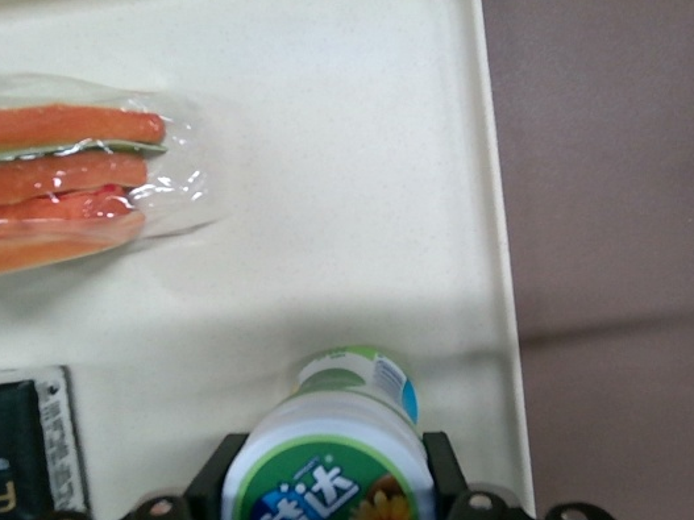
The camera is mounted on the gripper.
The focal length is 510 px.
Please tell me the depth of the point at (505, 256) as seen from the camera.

19.1 cm

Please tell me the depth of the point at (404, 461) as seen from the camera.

12.2 cm

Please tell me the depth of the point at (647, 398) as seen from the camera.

19.3 cm

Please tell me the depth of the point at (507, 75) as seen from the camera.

19.4 cm

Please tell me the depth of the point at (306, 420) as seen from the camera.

12.4 cm

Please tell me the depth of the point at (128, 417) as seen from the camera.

21.3 cm

